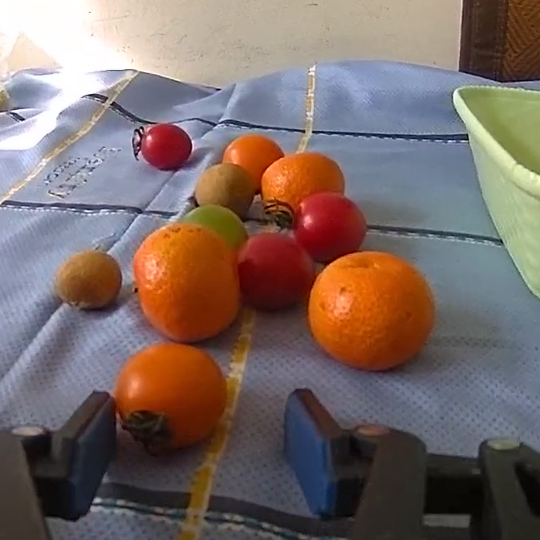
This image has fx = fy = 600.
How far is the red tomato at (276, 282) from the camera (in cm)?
21.3
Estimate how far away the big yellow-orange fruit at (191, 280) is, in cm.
18.8
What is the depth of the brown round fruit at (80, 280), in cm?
22.4
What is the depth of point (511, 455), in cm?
8.0
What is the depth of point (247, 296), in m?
0.210
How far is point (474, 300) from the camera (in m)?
0.210
